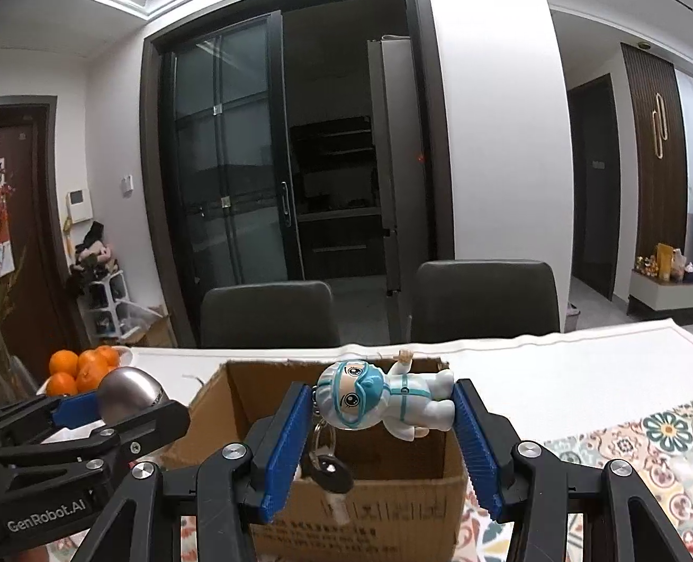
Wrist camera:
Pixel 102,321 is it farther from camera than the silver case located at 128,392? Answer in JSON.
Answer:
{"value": true}
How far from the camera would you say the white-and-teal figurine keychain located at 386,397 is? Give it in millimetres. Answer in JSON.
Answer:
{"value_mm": 101}
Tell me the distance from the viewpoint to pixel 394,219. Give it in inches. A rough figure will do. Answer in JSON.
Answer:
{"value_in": 63}
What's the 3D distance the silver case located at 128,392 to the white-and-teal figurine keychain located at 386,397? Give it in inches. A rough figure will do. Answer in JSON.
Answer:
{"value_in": 5}
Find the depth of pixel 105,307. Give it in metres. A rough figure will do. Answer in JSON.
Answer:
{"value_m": 1.50}
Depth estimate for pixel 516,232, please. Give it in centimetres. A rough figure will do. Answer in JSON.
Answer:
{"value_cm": 129}
